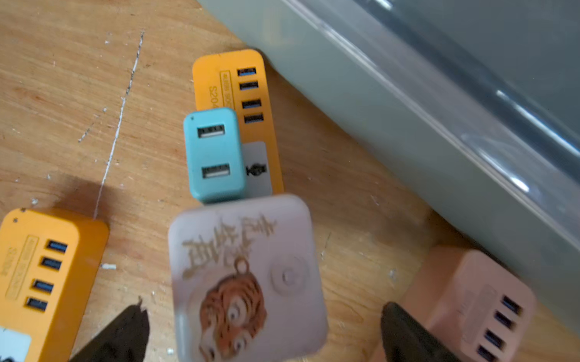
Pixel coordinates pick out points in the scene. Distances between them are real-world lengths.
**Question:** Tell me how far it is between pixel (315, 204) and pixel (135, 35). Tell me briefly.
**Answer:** approx 0.193m

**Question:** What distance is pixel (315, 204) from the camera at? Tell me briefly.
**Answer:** Looks like 0.198m.

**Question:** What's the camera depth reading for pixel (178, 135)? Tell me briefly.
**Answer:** Close to 0.190m.

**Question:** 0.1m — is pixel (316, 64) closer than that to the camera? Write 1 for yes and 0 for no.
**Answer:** 0

